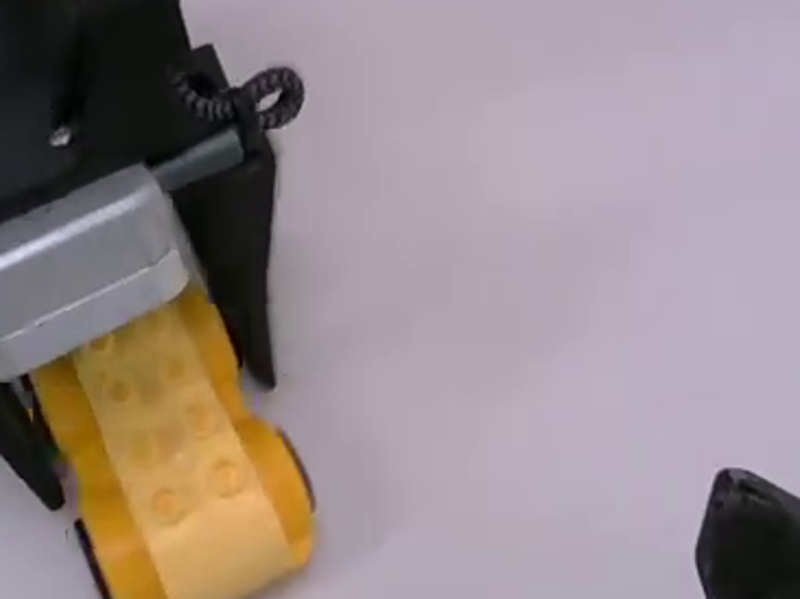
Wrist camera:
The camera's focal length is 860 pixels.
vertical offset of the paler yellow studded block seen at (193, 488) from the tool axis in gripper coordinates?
down 3.2 inches
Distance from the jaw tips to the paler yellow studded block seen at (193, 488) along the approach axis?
3.6 inches
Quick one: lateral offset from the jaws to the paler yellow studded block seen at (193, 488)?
left 0.9 inches
